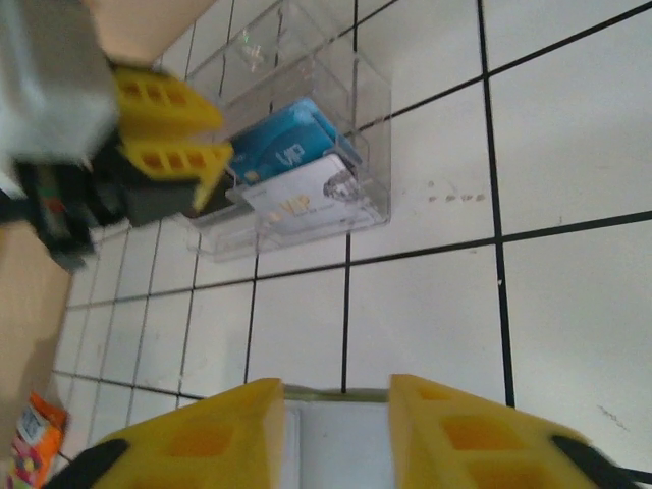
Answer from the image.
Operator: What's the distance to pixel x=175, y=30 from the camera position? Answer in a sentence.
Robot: From where the picture was taken, pixel x=175, y=30 is about 62.6 centimetres away.
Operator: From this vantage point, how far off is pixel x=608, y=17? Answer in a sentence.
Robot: Seen from the camera, pixel x=608, y=17 lies at a depth of 19.4 centimetres.
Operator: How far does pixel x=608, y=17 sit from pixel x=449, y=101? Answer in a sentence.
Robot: As the crow flies, pixel x=449, y=101 to pixel x=608, y=17 is 8.3 centimetres.
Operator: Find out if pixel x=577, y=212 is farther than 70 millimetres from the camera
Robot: yes
